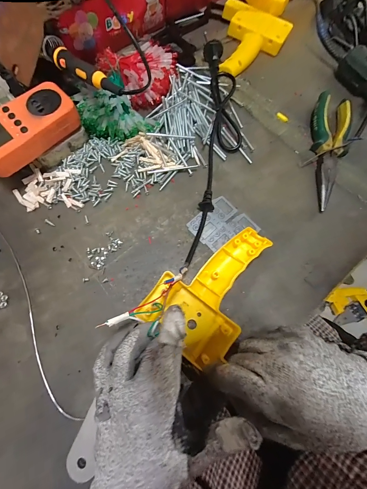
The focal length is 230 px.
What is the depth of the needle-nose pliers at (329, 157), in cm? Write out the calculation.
Edge pixels: (330, 94), (317, 203)
Real size parallel to the image plane ≈ 16.0 cm
Size in the image = √((330 - 317)² + (203 - 94)²) = 110 px
Depth = focal length × real size / size in the image = 230 × 16.0 / 110 = 33.5 cm
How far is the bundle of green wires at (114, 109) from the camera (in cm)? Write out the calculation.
Edge pixels: (73, 99), (157, 124)
Real size parallel to the image plane ≈ 12.4 cm
Size in the image = √((157 - 73)² + (124 - 99)²) = 88 px
Depth = focal length × real size / size in the image = 230 × 12.4 / 88 = 32.4 cm
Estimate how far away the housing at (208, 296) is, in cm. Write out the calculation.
Edge pixels: (272, 242), (183, 354)
Real size parallel to the image plane ≈ 16.2 cm
Size in the image = √((272 - 183)² + (354 - 242)²) = 143 px
Depth = focal length × real size / size in the image = 230 × 16.2 / 143 = 26.1 cm
